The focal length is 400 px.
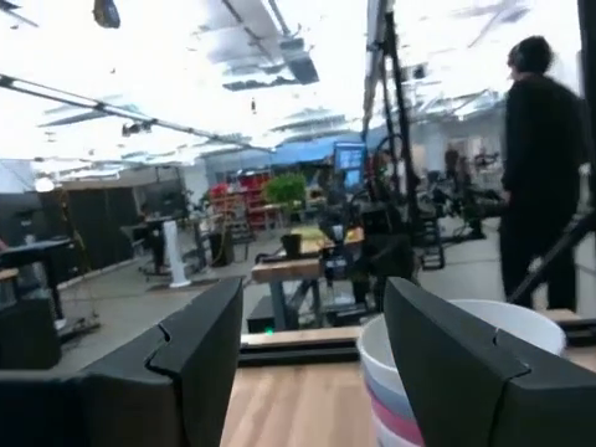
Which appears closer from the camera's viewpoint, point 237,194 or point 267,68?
point 267,68

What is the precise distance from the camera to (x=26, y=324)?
3277mm

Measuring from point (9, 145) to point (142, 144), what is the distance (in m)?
1.733

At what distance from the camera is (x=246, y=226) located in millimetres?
6225

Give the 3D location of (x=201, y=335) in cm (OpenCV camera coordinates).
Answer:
(-1.7, 2.0, 7.2)

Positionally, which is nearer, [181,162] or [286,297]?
[286,297]

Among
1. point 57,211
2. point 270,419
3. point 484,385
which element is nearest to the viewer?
point 484,385

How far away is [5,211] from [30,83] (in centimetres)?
130.8

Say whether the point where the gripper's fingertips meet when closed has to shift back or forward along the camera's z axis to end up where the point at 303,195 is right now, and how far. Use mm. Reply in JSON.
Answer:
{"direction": "forward", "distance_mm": 2077}

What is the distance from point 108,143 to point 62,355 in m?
3.419

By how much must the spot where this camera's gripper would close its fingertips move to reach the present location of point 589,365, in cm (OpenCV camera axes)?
(45.9, 20.7, 54.1)

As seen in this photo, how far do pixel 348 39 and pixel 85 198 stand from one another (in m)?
4.190

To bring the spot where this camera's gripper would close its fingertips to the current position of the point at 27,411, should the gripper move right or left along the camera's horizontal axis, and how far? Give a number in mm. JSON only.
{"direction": "left", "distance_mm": 30}

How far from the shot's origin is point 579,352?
27.51 inches

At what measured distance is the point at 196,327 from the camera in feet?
0.245

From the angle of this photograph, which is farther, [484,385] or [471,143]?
[471,143]

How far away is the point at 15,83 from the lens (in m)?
3.747

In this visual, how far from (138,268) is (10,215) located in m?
3.415

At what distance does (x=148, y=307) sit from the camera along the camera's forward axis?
5001 mm

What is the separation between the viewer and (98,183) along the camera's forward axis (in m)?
5.858

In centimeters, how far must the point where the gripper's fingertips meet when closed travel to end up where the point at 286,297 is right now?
208.6

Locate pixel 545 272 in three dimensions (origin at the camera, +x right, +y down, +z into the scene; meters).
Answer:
(0.432, 0.086, 0.712)

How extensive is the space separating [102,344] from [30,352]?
67.4cm

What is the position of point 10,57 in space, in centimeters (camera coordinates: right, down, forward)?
(-272.2, -157.0, 369.2)

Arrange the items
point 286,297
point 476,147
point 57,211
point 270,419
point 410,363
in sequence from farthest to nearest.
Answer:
point 476,147 > point 57,211 > point 286,297 > point 270,419 > point 410,363

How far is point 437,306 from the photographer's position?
8.6cm

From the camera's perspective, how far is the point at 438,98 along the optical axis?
5358 mm
